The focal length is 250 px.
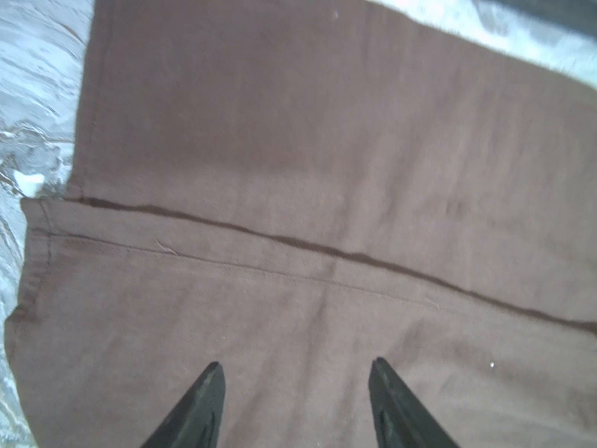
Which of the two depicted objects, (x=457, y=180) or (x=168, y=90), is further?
(x=457, y=180)

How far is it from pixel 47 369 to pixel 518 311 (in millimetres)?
414

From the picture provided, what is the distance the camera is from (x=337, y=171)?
216 mm

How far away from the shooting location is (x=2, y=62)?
191 mm

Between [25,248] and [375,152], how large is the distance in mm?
292

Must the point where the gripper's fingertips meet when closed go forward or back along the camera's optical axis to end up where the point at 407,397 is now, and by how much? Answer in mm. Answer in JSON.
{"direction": "back", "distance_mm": 21}

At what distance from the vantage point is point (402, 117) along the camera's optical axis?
221 mm

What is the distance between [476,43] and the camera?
226 mm

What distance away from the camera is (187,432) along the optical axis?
0.203ft

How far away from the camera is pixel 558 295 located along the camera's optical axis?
0.240 meters

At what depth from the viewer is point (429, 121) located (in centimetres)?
22.3

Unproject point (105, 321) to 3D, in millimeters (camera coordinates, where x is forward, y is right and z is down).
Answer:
(202, -158, 75)

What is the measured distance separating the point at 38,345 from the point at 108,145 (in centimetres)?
16.1

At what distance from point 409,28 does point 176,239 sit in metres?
0.257

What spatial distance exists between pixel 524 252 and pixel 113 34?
0.391m

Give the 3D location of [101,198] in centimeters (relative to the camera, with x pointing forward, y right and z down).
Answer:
(19.9, -15.7, -1.9)

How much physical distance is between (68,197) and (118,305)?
0.090 meters

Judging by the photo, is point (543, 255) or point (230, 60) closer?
point (230, 60)

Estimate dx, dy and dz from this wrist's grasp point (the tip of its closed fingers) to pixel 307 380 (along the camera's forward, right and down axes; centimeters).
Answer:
(12.6, 0.9, 7.6)

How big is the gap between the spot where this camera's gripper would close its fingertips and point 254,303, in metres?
0.126

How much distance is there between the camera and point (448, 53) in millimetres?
223

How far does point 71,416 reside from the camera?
20.2 cm

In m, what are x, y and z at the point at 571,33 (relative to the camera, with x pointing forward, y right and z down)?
(0.234, 0.246, -0.160)

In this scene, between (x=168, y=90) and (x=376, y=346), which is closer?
(x=168, y=90)

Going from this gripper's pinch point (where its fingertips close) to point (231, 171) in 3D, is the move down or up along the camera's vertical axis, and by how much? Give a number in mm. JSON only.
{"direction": "up", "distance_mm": 93}
